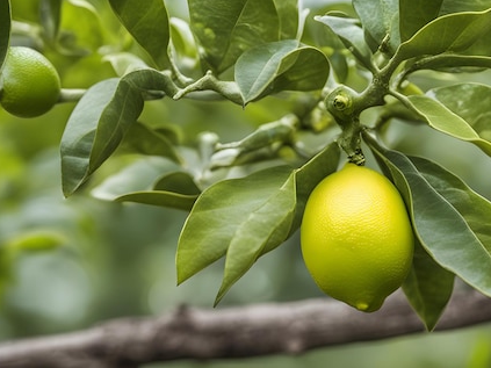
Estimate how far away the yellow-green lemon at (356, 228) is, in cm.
113.3
